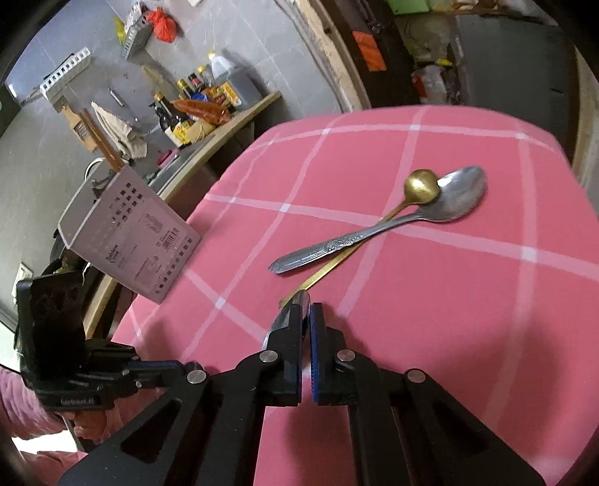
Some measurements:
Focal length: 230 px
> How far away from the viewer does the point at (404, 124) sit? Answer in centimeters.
17.4
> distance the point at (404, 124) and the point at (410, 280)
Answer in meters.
0.150
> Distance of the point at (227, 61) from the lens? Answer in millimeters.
501
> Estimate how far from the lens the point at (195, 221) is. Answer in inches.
12.1
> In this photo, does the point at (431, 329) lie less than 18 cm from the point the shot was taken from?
Yes.
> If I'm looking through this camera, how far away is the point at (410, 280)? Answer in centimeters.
11.7
